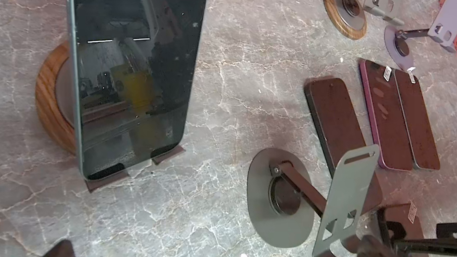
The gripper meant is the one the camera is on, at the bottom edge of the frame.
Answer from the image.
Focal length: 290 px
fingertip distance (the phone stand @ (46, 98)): 15.3 cm
